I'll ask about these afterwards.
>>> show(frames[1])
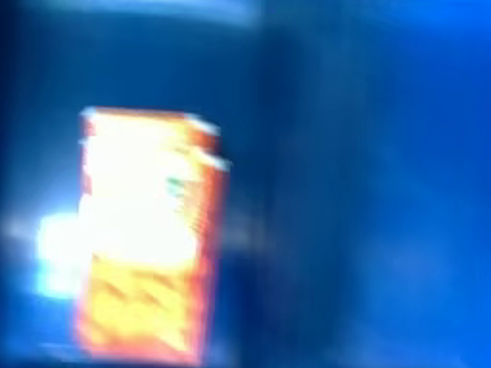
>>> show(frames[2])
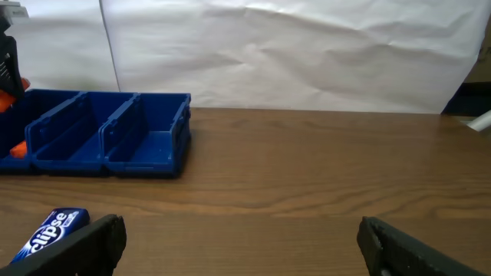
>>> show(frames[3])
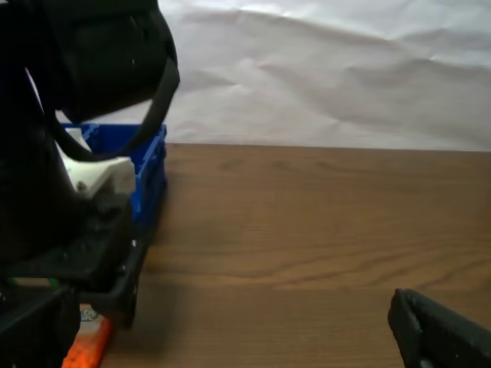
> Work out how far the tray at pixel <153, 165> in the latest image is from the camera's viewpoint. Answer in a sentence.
The distance from the camera to the tray at pixel <153, 165> in the latest image comes out to 15.4 inches.
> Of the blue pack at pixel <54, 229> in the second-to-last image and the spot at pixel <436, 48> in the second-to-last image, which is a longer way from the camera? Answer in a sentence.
Of the blue pack at pixel <54, 229> in the second-to-last image and the spot at pixel <436, 48> in the second-to-last image, the more remote from the camera is the spot at pixel <436, 48> in the second-to-last image.
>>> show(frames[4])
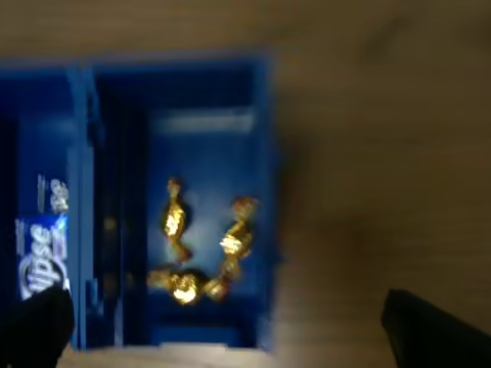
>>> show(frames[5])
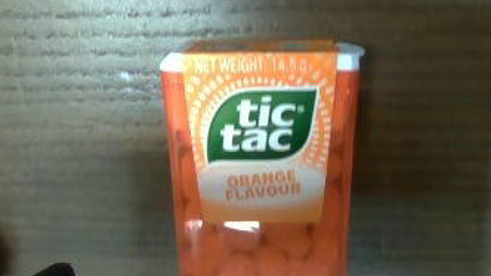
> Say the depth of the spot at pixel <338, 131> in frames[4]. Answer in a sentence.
The spot at pixel <338, 131> in frames[4] lies at roughly 10.0 inches from the camera.
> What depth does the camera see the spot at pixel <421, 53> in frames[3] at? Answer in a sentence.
Measured from the camera, the spot at pixel <421, 53> in frames[3] is 21.5 inches away.
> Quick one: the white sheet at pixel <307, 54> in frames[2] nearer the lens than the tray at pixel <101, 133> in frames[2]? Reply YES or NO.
NO
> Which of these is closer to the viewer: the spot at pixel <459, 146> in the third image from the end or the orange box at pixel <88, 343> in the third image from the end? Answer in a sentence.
Of the orange box at pixel <88, 343> in the third image from the end and the spot at pixel <459, 146> in the third image from the end, the one nearer the lens is the orange box at pixel <88, 343> in the third image from the end.
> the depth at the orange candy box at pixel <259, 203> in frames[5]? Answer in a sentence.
Along the camera's viewing axis, the orange candy box at pixel <259, 203> in frames[5] is 3.9 inches out.
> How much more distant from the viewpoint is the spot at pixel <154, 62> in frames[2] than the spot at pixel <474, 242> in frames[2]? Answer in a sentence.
The spot at pixel <154, 62> in frames[2] is farther from the camera than the spot at pixel <474, 242> in frames[2] by 9.6 inches.
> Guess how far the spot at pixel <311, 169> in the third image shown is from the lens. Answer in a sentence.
In camera coordinates, the spot at pixel <311, 169> in the third image shown has a depth of 21.7 inches.
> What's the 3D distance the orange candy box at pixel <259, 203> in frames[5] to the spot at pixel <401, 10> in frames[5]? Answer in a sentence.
Taking depth into account, the orange candy box at pixel <259, 203> in frames[5] and the spot at pixel <401, 10> in frames[5] are 2.0 inches apart.
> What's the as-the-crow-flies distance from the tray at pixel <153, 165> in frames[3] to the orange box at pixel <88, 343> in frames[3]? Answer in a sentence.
Measured point to point, the tray at pixel <153, 165> in frames[3] and the orange box at pixel <88, 343> in frames[3] are 8.0 inches apart.
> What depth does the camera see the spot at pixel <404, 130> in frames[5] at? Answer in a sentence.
The distance from the camera to the spot at pixel <404, 130> in frames[5] comes out to 4.2 inches.
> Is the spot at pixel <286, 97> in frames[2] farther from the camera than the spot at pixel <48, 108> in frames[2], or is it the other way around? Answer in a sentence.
From the camera's viewpoint, the farther of the spot at pixel <286, 97> in frames[2] and the spot at pixel <48, 108> in frames[2] is the spot at pixel <286, 97> in frames[2].
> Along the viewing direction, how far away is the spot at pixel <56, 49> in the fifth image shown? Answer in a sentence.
Along the camera's viewing axis, the spot at pixel <56, 49> in the fifth image shown is 4.1 inches out.
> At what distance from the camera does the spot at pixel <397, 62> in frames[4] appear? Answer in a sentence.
The estimated depth of the spot at pixel <397, 62> in frames[4] from the camera is 10.2 inches.
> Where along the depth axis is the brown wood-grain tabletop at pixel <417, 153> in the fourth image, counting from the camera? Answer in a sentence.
As far as I can tell, the brown wood-grain tabletop at pixel <417, 153> in the fourth image is 9.9 inches from the camera.
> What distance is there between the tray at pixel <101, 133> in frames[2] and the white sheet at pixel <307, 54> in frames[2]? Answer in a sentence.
In the real scene, the tray at pixel <101, 133> in frames[2] and the white sheet at pixel <307, 54> in frames[2] are separated by 16.8 inches, point to point.
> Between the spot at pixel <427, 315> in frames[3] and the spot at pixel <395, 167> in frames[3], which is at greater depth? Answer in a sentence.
Seen from the camera, of the spot at pixel <427, 315> in frames[3] and the spot at pixel <395, 167> in frames[3] the further one is the spot at pixel <395, 167> in frames[3].
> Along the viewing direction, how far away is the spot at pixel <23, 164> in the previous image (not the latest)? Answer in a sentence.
From the lens, the spot at pixel <23, 164> in the previous image (not the latest) is about 9.8 inches away.
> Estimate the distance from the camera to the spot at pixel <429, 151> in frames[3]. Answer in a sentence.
The spot at pixel <429, 151> in frames[3] appears at a camera distance of 25.2 inches.
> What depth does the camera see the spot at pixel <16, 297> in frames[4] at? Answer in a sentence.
The distance from the camera to the spot at pixel <16, 297> in frames[4] comes out to 9.2 inches.
